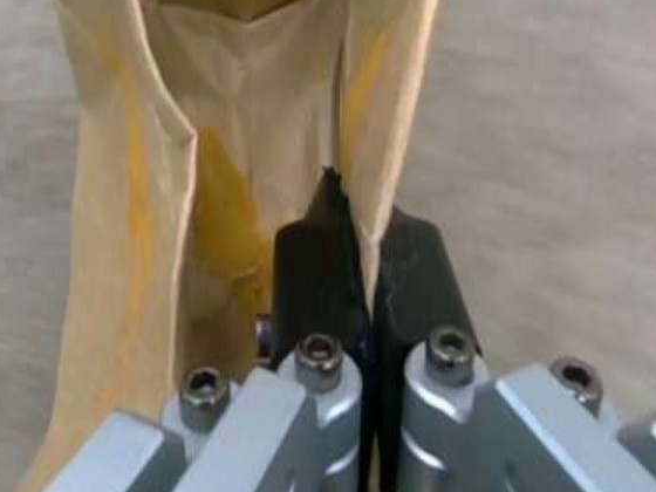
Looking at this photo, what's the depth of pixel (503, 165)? The camera is 8.7in from pixel (503, 165).
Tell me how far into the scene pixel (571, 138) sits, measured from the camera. It's roughly 8.8in from the lens.
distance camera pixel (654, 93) Looks like 9.1in.
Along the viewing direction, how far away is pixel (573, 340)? Estimated at 8.4in.
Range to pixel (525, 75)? The depth is 8.9in.
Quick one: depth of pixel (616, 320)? Close to 8.5in.
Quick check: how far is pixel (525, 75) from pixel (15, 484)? My estimate is 8.5in.
